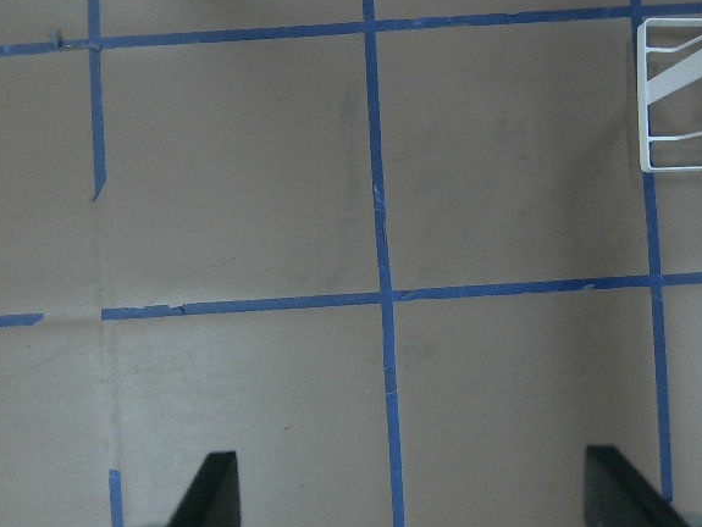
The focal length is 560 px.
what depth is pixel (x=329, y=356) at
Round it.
50 cm
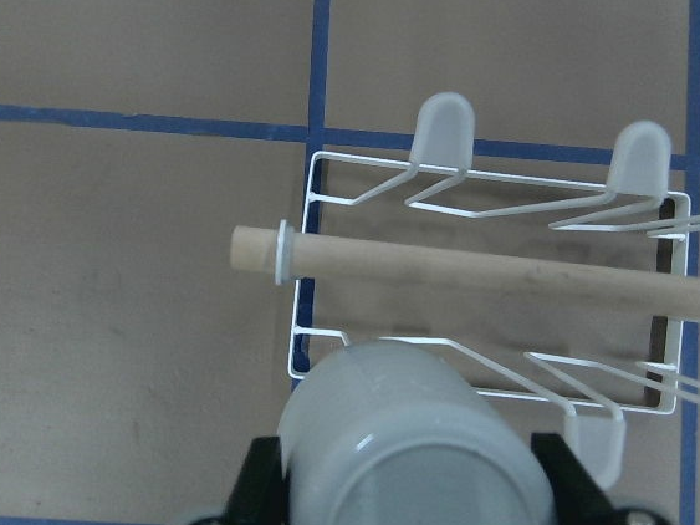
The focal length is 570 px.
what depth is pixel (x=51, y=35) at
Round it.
35 cm
